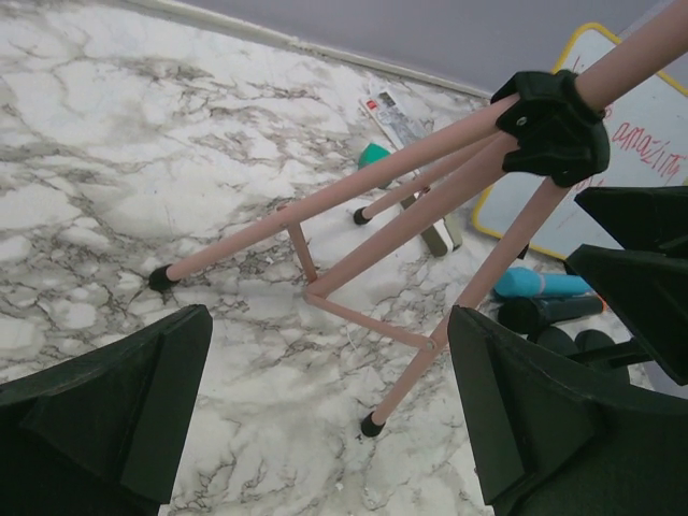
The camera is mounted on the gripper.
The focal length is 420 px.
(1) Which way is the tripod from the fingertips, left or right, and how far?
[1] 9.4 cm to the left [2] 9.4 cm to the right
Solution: [2] 9.4 cm to the right
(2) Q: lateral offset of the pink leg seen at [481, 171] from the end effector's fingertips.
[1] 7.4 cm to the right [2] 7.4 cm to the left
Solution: [1] 7.4 cm to the right
